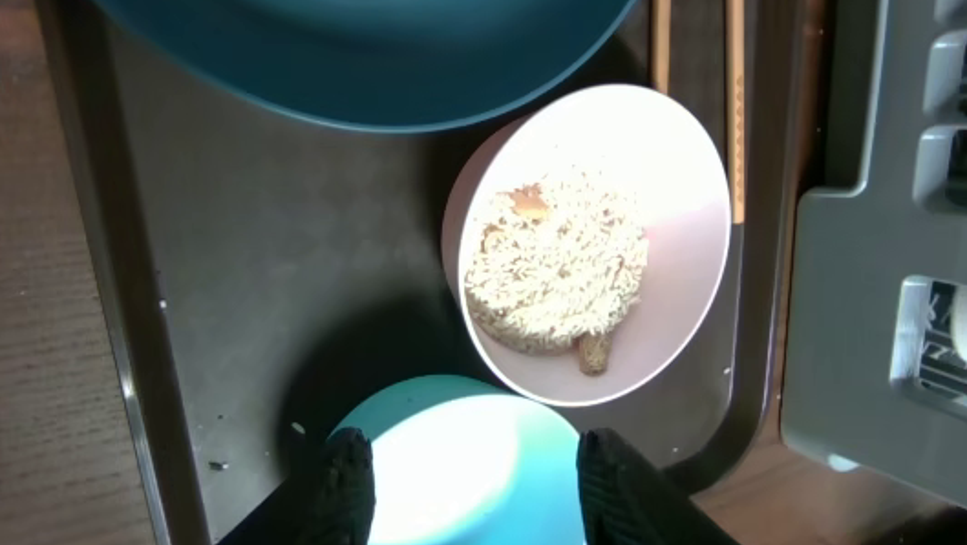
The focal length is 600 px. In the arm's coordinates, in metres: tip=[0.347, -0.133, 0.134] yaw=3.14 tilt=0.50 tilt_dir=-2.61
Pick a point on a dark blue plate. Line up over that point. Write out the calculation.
Dark blue plate: at (382, 24)
Spot straight below the gripper: (305, 266)
Error right in the image ≈ 0.029 m
Error up in the image ≈ 0.086 m
Image right, in the arm's axes = (cos(yaw), sin(yaw)) = (cos(3.14), sin(3.14)) = (-1.000, 0.002)
Image up, in the arm's axes = (-sin(yaw), cos(yaw)) = (-0.002, -1.000)
Move = error right × image right + error up × image up = 0.029 × (-1.000, 0.002) + 0.086 × (-0.002, -1.000) = (-0.029, -0.086) m
Goal = tip + move = (0.347, -0.133) + (-0.029, -0.086) = (0.318, -0.219) m
Length of the move = √((-0.029)² + (-0.086)²) = 0.091 m
Already lined up (within 0.02 m)? 0.091 ≥ 0.02, so no
